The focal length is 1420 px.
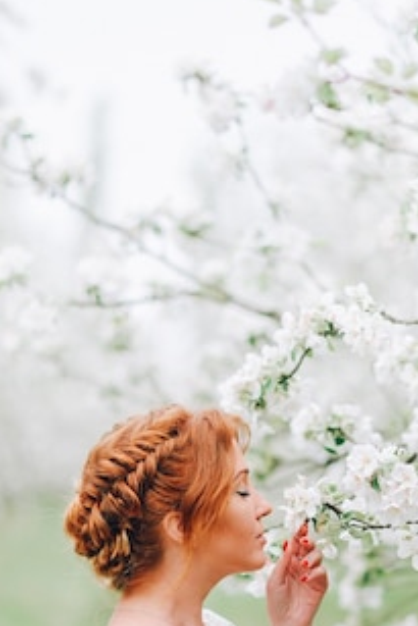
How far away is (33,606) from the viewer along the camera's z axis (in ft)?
43.6

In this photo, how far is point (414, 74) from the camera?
3.42 m

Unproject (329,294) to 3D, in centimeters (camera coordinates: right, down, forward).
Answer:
(25, -4, 296)

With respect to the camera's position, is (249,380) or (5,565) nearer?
(249,380)

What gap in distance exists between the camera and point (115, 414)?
5.28m

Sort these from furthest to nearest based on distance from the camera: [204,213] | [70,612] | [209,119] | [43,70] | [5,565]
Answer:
1. [5,565]
2. [70,612]
3. [43,70]
4. [204,213]
5. [209,119]

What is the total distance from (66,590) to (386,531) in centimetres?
1193

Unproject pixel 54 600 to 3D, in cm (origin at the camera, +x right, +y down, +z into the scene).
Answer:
(-151, 281, 1377)

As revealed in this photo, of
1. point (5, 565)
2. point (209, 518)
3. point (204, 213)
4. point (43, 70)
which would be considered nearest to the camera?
point (209, 518)

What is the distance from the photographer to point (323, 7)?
9.89 feet

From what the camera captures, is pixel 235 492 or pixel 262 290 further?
pixel 262 290

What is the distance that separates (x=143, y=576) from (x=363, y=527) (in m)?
0.44

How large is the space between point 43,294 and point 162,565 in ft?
5.49

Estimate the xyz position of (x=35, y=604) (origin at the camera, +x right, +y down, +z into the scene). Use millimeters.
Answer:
(-1652, 2778, 13442)

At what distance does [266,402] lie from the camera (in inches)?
118

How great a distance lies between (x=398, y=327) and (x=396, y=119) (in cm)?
84

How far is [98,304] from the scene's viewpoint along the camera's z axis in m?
4.14

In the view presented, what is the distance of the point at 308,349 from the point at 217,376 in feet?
7.60

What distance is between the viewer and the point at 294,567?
291 cm

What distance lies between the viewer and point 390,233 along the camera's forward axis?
388cm

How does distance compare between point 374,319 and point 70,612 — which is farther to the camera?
point 70,612

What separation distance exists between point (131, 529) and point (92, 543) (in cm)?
8

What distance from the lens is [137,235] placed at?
14.3ft
